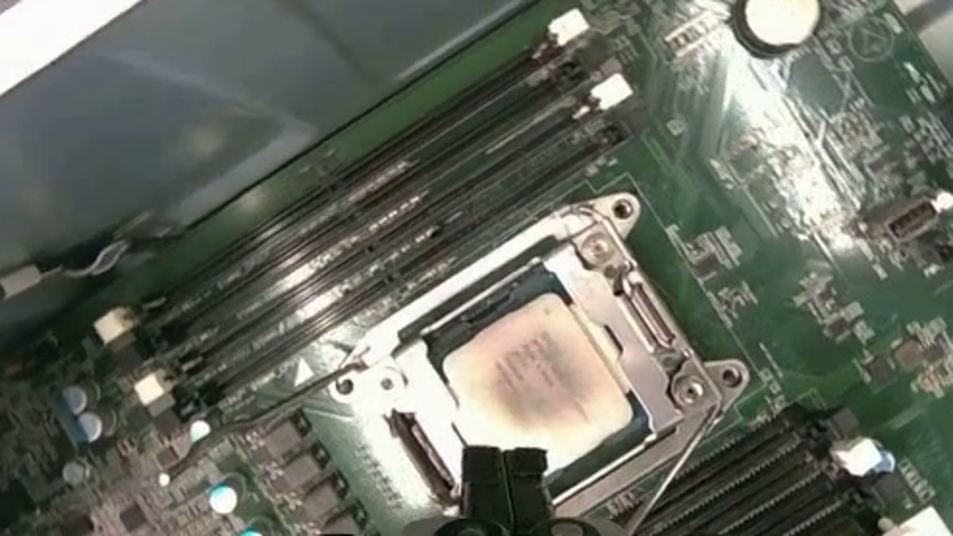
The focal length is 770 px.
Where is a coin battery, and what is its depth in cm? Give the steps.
Position in the image: (782, 10)
Endpoints: (732, 15), (820, 15)
Apparent span = 820 − 732 = 88 px
Actual span ≈ 2.4 cm
Distance from the camera = focal length × actual span ÷ apparent span = 770 × 2.4 ÷ 88 = 21.0 cm
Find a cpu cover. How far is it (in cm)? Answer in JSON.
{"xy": [537, 378], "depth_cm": 20.9}
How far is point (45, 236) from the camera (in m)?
0.168
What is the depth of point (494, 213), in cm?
21.7
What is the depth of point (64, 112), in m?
0.116
